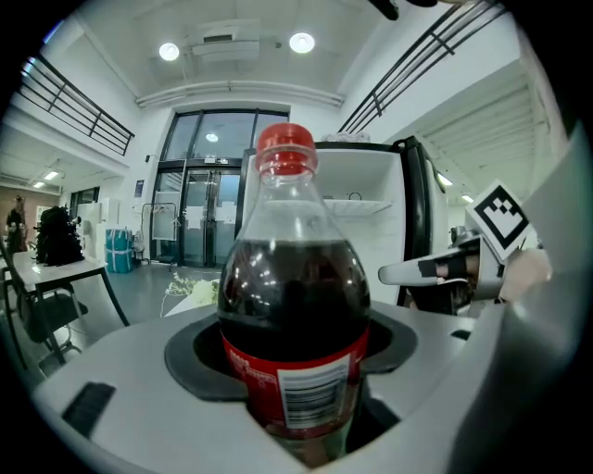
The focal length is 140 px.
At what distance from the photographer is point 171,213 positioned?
2.691m

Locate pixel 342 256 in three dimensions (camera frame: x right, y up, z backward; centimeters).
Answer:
(3.1, -1.5, -8.9)

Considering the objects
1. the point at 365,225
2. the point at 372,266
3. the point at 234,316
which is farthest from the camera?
the point at 365,225

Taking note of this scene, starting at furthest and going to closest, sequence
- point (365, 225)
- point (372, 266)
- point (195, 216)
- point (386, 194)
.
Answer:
point (195, 216) > point (365, 225) > point (372, 266) > point (386, 194)

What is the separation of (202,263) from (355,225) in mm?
3582

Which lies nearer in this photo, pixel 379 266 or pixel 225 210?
pixel 379 266

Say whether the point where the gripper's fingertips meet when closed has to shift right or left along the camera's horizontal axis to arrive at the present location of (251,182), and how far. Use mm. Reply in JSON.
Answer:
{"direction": "left", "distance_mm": 123}

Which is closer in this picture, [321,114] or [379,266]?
[379,266]

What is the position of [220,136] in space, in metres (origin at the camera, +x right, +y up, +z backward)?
(-1.931, 2.526, -2.909)

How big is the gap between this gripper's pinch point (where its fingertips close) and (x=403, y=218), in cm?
28.8

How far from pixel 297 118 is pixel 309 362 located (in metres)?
4.143

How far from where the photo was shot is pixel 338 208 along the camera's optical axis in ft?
1.306

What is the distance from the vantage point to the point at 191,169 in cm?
277.1

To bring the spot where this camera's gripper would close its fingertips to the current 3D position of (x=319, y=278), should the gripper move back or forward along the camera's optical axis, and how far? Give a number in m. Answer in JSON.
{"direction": "back", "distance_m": 0.032}

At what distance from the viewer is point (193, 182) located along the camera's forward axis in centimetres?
280.6

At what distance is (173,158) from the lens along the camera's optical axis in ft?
8.791

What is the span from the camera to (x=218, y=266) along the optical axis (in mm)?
3064

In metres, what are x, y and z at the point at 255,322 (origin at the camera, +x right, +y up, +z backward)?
(-0.024, -0.053, -0.074)

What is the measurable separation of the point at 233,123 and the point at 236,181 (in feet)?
5.684

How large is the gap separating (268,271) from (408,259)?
12.07 inches

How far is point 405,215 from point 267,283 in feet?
1.075

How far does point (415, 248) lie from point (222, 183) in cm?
355.8

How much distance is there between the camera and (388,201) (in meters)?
0.317

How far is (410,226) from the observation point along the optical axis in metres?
0.250

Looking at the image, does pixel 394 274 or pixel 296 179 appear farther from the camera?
pixel 394 274

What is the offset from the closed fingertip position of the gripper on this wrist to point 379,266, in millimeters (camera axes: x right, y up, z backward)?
(231, -37, -247)

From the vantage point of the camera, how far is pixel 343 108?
2864mm
